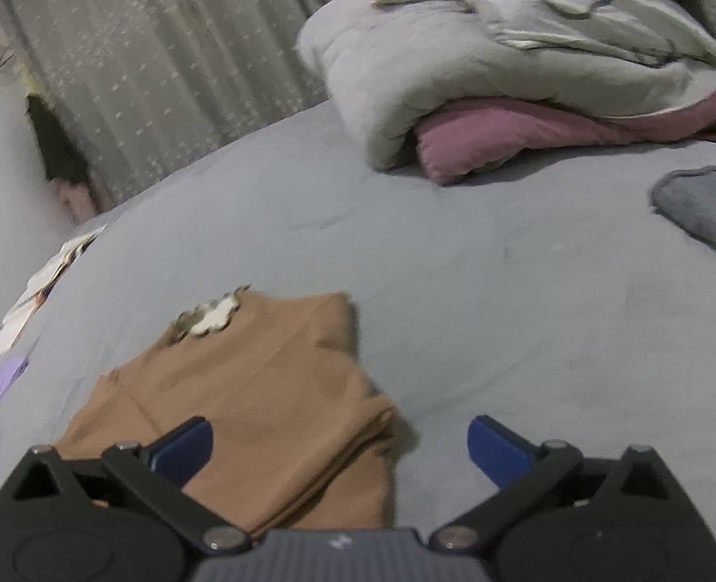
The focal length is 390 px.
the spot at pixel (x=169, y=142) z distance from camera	2.20 m.
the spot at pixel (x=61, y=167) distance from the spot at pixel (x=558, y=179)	2.64 m.
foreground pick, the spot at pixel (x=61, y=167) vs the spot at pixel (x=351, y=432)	The spot at pixel (x=351, y=432).
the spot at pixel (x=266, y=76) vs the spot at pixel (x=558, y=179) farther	The spot at pixel (x=266, y=76).
